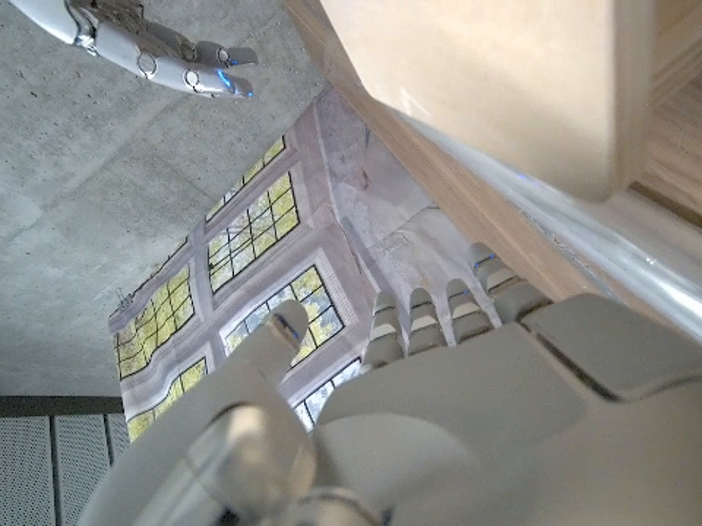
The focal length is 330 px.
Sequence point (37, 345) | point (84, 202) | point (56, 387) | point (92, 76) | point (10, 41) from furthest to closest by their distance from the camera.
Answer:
point (56, 387) > point (37, 345) > point (84, 202) > point (92, 76) > point (10, 41)

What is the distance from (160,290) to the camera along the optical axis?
99.2 cm

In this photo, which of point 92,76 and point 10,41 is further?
point 92,76

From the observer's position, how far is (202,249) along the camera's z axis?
3.118 ft

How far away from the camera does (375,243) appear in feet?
2.32

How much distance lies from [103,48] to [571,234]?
357mm

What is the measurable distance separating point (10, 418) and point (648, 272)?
182.8 centimetres

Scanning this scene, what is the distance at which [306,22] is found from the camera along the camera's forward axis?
2.398 ft

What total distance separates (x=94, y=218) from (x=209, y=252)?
14.41 inches

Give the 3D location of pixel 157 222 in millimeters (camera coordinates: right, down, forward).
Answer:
(-611, -116, 1106)

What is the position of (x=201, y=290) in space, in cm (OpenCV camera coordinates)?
(-38.7, 6.7, 89.2)

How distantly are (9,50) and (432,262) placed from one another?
90.1cm

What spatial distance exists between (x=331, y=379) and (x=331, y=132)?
1.909 feet

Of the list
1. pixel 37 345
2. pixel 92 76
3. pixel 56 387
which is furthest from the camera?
pixel 56 387

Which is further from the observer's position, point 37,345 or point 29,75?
point 37,345

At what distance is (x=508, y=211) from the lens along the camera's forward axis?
38.3cm

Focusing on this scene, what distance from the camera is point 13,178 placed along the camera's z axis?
853mm

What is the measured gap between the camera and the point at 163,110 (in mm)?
894

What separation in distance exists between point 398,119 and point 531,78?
1.742 feet

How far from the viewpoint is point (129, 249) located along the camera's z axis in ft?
3.70

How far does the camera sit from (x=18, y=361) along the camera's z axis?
123.0cm

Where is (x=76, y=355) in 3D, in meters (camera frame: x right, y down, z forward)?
(-1.033, 0.327, 1.335)

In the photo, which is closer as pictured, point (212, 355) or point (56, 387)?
point (212, 355)
